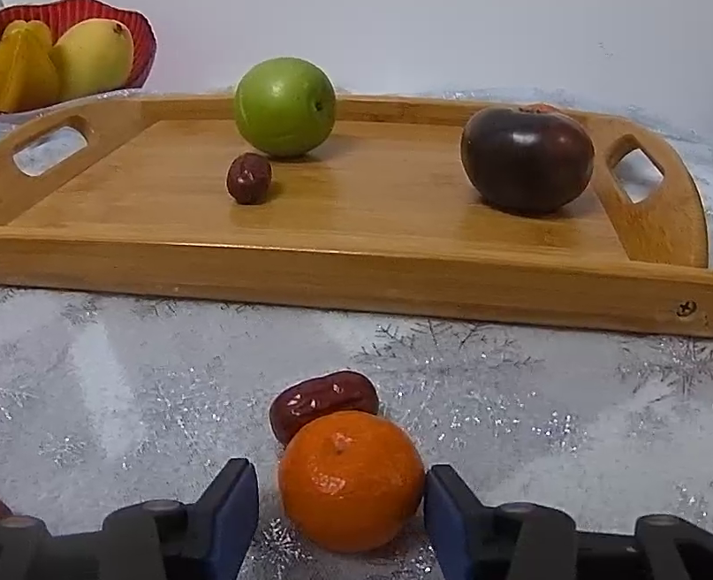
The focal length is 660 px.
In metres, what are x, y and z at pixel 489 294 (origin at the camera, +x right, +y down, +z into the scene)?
(0.047, 0.002, 0.233)

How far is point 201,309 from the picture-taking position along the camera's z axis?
0.832 feet

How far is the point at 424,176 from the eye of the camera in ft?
1.170

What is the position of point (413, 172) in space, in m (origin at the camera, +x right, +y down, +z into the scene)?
(0.032, -0.065, 0.361)

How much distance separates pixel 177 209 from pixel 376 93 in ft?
1.605

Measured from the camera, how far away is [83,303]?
0.257 metres

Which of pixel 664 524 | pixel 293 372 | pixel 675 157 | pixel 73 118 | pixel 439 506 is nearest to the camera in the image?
pixel 664 524

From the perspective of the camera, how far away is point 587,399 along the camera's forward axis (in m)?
0.205

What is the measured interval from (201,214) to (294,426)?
0.530 ft

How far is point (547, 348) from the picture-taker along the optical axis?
0.747ft

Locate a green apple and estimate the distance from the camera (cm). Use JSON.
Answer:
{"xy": [283, 107], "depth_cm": 35.3}

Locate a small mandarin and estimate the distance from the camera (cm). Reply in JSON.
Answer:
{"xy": [352, 479], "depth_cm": 13.2}

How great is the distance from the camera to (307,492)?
5.27 inches

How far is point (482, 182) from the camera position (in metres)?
0.305

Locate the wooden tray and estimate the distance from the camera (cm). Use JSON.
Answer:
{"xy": [308, 276], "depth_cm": 24.1}

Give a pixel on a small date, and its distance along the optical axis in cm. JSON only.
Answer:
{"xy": [248, 176], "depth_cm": 31.3}

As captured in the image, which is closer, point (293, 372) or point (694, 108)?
point (293, 372)

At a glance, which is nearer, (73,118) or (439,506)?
(439,506)

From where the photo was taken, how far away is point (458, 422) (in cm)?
19.8

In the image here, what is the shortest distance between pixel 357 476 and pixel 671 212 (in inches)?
8.03

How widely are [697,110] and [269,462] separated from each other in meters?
0.729

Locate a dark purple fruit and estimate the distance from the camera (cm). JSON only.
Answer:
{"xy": [529, 159], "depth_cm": 28.9}
